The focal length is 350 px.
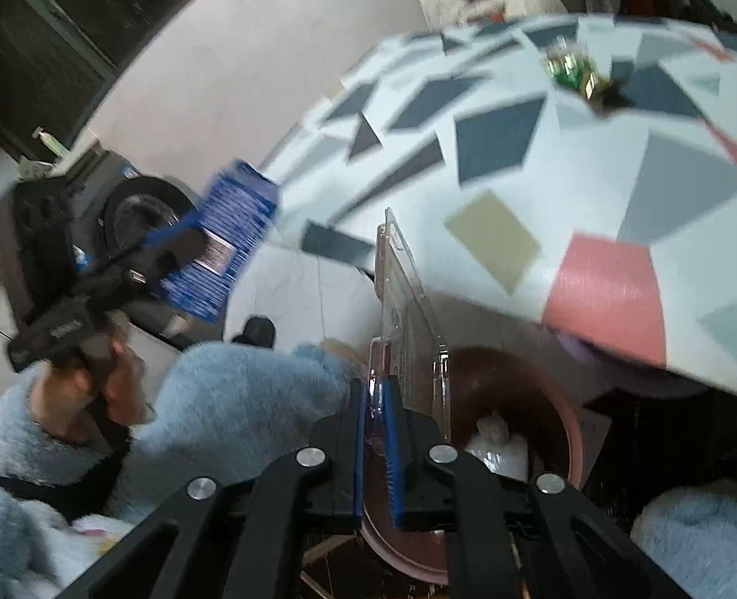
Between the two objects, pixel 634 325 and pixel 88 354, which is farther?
pixel 88 354

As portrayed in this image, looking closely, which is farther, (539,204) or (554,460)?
(554,460)

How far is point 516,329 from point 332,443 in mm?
690

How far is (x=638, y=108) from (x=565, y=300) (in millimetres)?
227

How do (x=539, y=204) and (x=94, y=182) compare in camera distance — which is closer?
(x=539, y=204)

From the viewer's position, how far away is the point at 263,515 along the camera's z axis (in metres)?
0.059

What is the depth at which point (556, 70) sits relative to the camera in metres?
0.276

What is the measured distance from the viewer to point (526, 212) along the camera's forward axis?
230 mm

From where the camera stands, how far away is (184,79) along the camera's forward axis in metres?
0.942

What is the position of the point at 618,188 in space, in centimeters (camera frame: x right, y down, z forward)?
(18.0, -8.1, 19.3)

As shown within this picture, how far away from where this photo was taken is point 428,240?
0.268 metres

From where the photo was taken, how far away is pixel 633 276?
0.532 feet

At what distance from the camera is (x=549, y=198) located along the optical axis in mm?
224

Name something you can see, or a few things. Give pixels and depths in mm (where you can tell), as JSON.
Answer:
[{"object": "clear flat plastic blister pack", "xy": [409, 332]}, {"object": "fluffy pale-blue sleeve", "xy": [237, 399], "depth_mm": 369}]

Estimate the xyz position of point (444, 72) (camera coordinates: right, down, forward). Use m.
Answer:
(0.112, -0.339, 0.427)

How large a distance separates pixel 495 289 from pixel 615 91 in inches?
10.50

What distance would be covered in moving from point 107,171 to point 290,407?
122.9cm

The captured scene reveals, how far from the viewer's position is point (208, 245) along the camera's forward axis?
161mm
